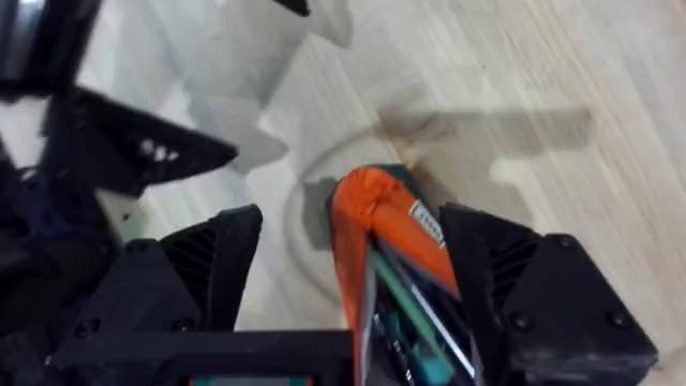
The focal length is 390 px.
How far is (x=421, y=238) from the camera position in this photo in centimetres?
26.3

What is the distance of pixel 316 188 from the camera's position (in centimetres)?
35.3

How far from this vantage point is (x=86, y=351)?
101mm

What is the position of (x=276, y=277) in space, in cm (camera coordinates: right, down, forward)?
(-6.7, 8.5, 37.1)

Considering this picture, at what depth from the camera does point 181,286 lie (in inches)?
4.94

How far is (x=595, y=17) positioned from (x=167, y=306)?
344 mm

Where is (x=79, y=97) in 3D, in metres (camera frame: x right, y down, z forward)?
(-0.142, -0.048, 0.207)

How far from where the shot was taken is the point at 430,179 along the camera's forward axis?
1.095 feet

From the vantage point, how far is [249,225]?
17.7 cm

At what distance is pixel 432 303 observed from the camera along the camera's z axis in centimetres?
30.2

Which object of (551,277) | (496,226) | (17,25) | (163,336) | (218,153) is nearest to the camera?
(163,336)

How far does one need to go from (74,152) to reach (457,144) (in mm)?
265

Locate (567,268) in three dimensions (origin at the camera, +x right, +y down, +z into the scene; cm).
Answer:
(7.1, 2.6, 12.7)

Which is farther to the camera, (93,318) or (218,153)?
(218,153)

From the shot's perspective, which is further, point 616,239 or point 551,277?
point 616,239

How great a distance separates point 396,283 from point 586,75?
21.9 centimetres

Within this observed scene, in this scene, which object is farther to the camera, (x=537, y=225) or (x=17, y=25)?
(x=537, y=225)

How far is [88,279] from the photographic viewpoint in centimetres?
35.8

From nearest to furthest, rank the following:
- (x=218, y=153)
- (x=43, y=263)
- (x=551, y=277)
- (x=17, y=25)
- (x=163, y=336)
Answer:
(x=163, y=336)
(x=551, y=277)
(x=17, y=25)
(x=218, y=153)
(x=43, y=263)

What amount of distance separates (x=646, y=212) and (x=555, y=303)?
25.8 cm

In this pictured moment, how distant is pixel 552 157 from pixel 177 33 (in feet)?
1.13

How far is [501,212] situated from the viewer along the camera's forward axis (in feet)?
1.07

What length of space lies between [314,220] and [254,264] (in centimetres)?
7.5
